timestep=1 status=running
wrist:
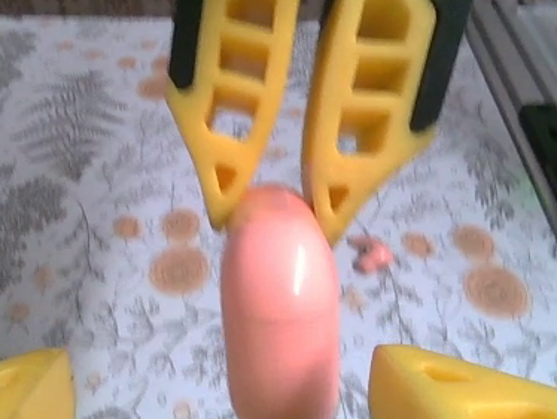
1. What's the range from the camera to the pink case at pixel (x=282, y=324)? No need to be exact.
Roughly 10 cm.
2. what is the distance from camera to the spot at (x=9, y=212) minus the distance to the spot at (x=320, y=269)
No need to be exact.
The gap is 31 cm.
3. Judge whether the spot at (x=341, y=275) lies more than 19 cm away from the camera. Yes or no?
Yes.
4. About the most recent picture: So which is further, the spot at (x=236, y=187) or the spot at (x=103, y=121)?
The more distant is the spot at (x=103, y=121).
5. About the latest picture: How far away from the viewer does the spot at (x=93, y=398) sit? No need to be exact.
The camera is 32 cm from the spot at (x=93, y=398).
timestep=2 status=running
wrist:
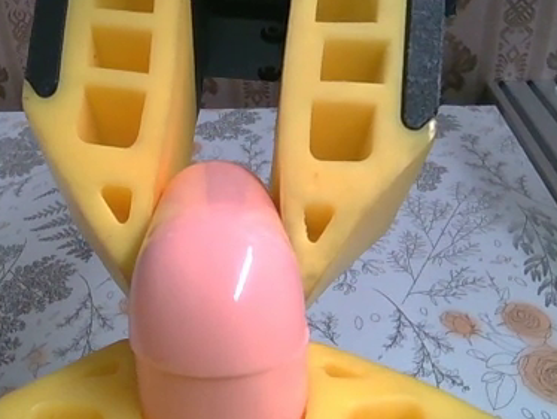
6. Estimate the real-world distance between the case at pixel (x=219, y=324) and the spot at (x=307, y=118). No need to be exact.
About 4 cm, straight-line.
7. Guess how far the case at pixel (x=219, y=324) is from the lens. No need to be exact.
It's roughly 6 cm from the lens.
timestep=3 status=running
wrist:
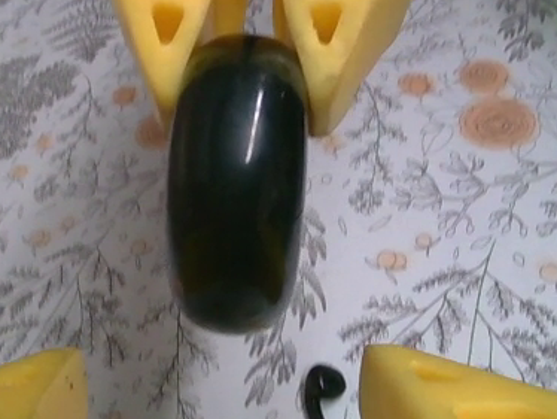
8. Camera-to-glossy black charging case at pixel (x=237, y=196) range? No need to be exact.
Depth: 8 cm.
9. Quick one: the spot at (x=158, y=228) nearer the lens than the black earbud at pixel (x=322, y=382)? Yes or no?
No.
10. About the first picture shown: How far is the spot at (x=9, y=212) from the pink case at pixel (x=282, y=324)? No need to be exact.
They're about 37 cm apart.
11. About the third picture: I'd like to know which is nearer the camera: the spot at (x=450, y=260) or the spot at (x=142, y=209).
The spot at (x=450, y=260).
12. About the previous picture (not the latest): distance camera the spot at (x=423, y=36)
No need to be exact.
About 10 cm.
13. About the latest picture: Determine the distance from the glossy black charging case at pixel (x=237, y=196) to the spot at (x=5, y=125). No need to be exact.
Somewhere around 40 cm.
